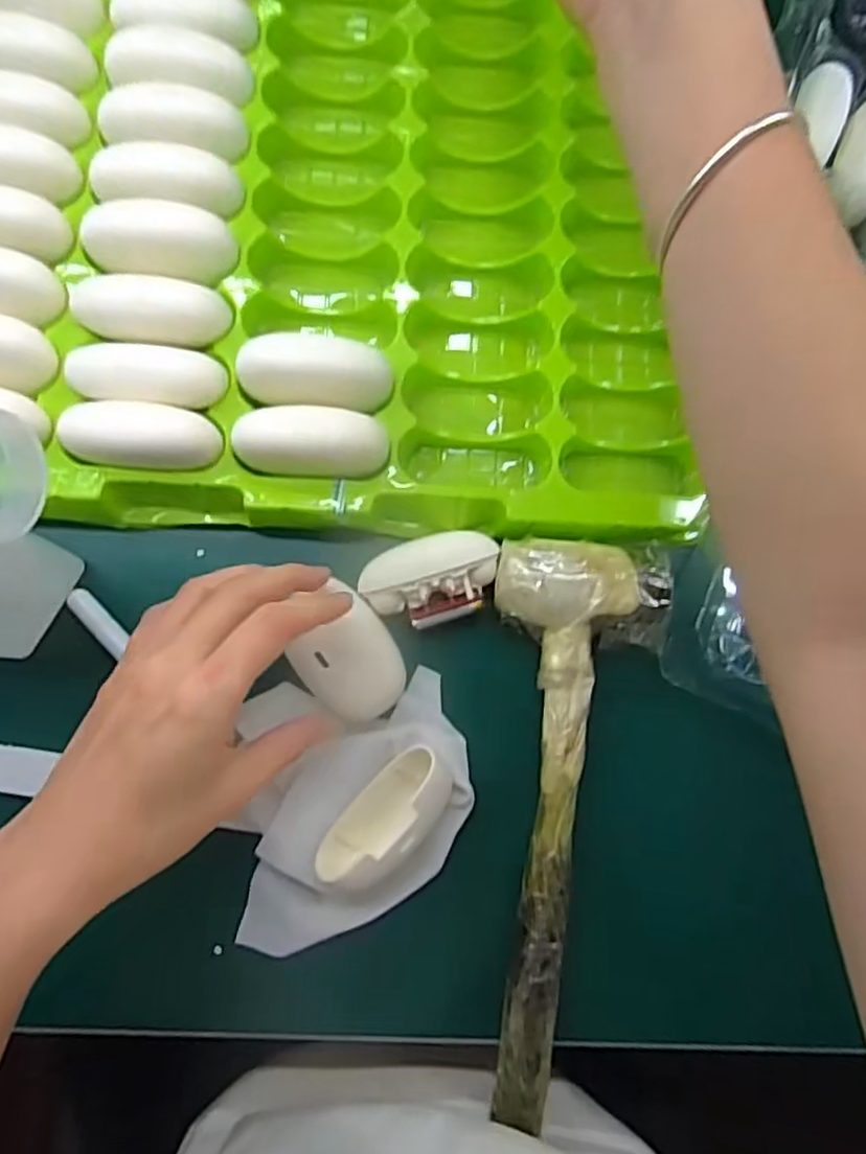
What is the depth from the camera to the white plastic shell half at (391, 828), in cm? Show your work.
Edge pixels: (441, 759), (327, 887)
Real size parallel to the image plane ≈ 7.5 cm
Apparent size = √((441 - 327)² + (887 - 759)²) = 171 px
Focal length ≈ 680 px
Depth = focal length × real size / apparent size = 680 × 7.5 / 171 = 29.8 cm
